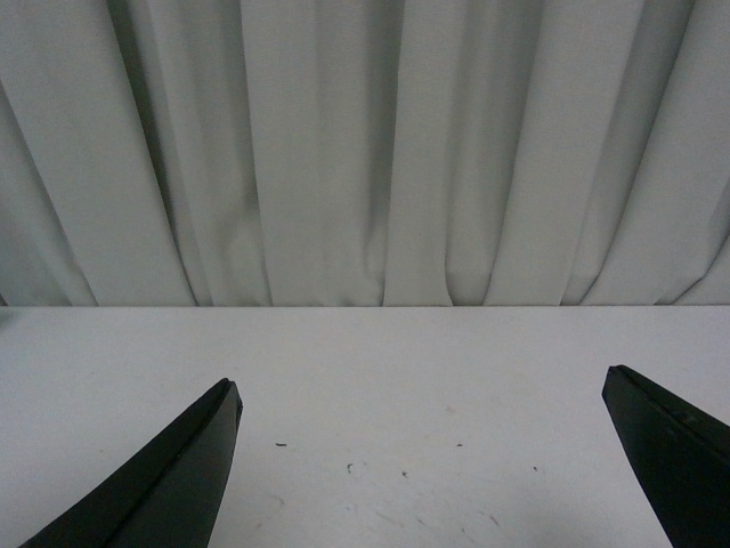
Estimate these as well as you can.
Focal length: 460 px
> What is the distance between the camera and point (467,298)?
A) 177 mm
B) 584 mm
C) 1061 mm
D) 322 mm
B
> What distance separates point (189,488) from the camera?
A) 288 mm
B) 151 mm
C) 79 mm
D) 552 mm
C
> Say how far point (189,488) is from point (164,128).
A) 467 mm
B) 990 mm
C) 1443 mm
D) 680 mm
A
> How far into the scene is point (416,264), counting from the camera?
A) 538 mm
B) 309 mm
A
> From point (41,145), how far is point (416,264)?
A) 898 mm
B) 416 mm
B
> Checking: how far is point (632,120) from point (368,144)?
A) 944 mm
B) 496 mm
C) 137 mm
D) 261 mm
D
